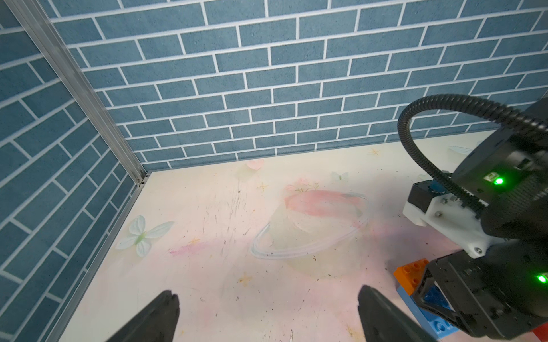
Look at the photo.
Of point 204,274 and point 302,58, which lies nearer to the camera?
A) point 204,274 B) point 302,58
A)
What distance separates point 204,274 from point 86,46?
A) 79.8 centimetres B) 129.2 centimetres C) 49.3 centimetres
C)
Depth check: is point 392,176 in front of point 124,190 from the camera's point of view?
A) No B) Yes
B)
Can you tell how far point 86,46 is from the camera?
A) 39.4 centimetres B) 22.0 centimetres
A)
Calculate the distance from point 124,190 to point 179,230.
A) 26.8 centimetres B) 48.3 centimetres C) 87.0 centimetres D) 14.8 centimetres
A)
